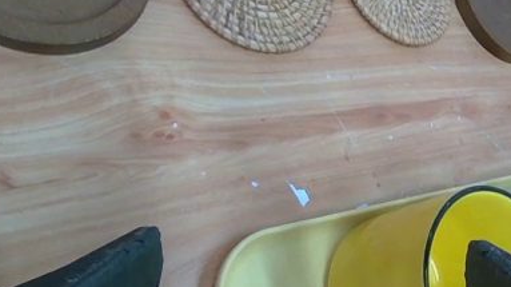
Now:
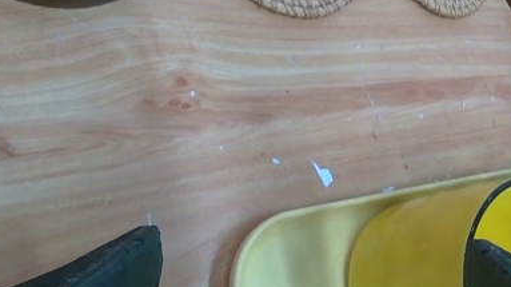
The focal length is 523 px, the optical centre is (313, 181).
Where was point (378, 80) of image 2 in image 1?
[348, 106]
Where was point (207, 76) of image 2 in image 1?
[188, 110]
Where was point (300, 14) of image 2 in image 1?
[272, 49]
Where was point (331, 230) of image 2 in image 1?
[310, 245]
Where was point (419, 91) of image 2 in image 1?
[388, 114]
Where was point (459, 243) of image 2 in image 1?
[422, 250]
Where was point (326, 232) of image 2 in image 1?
[305, 248]
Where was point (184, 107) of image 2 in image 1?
[168, 138]
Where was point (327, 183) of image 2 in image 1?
[304, 202]
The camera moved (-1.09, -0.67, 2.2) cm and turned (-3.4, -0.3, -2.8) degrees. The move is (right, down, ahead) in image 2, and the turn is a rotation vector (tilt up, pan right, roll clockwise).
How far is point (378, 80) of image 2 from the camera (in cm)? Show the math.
In image 1: (348, 106)
Lens distortion: small
Corrected for the turn = (348, 106) rotated by (3.4, 0.3, 2.8) degrees = (356, 76)
Shift in x = 356 − 378 = -22 px
Pixels from centre = 356 − 313 = 43 px
Depth = (focal length × move right − pixels from centre × move ahead) ÷ shift = (523 × (-1.09) − 43 × 2.2) ÷ (-22) = (-570.07 − 94.6) ÷ (-22) = -664.67 ÷ (-22) = 30.2 cm
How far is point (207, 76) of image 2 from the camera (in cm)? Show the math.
In image 1: (188, 110)
Lens distortion: small
Corrected for the turn = (188, 110) rotated by (3.4, 0.3, 2.8) degrees = (194, 72)
Shift in x = 194 − 207 = -13 px
Pixels from centre = 194 − 313 = -119 px
Depth = (focal length × move right − pixels from centre × move ahead) ÷ shift = (523 × (-1.09) − (-119) × 2.2) ÷ (-13) = (-570.07 − (-261.8)) ÷ (-13) = -308.27 ÷ (-13) = 23.7 cm
